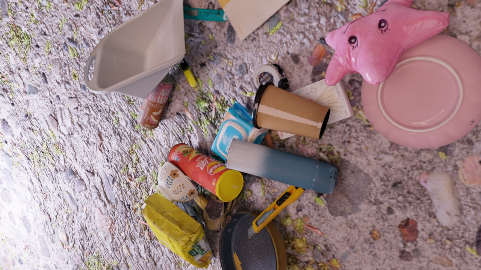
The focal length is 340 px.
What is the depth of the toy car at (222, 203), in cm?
80.0
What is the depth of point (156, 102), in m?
0.860
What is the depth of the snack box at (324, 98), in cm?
68.1
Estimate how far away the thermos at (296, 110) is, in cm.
64.7
